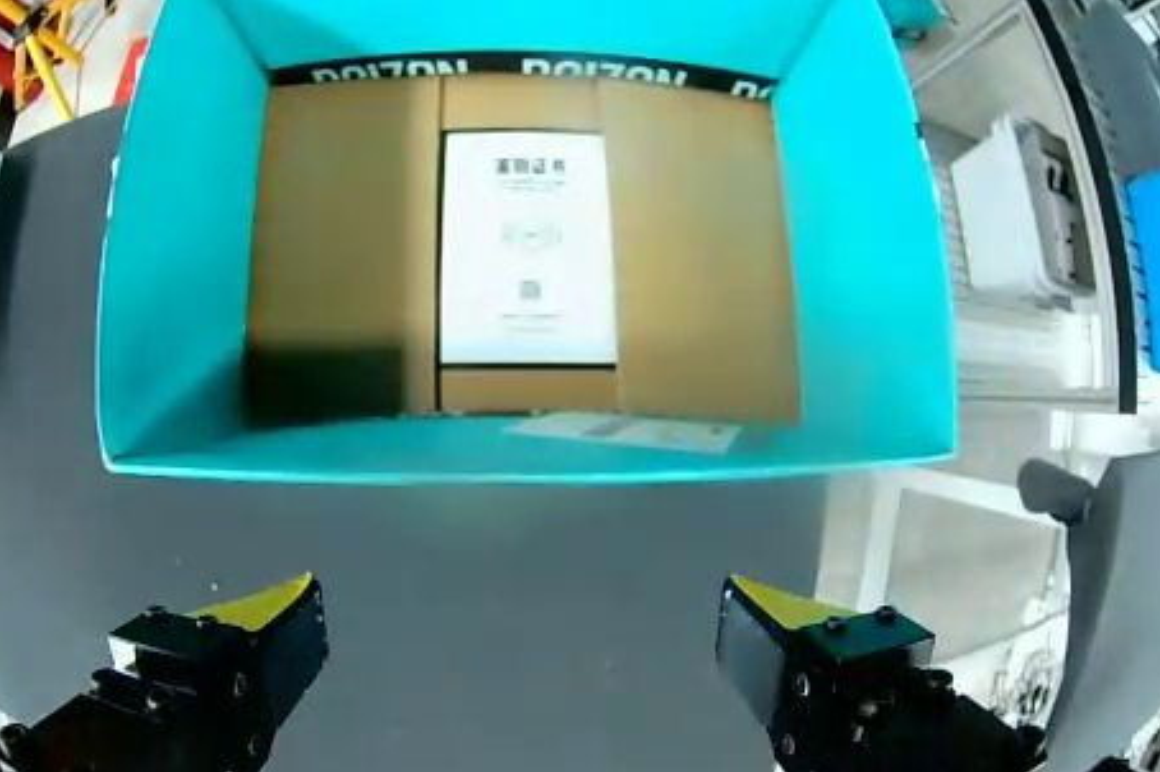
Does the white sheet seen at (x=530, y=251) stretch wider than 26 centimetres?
no
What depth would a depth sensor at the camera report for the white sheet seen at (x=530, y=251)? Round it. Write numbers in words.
thirty-five centimetres
